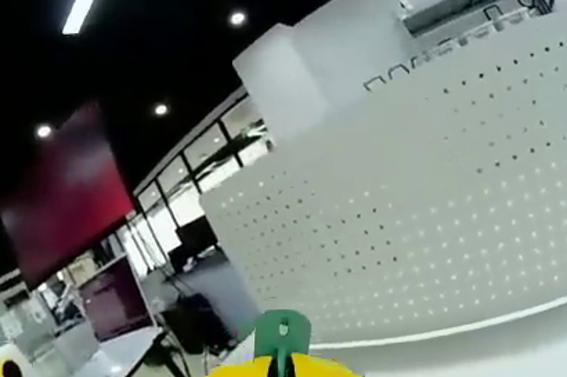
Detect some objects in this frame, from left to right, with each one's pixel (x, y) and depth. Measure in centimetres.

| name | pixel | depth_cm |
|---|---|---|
| red display screen | [73, 194] | 64.0 |
| dark flat monitor | [112, 298] | 78.3 |
| dark flat monitor | [198, 235] | 299.7 |

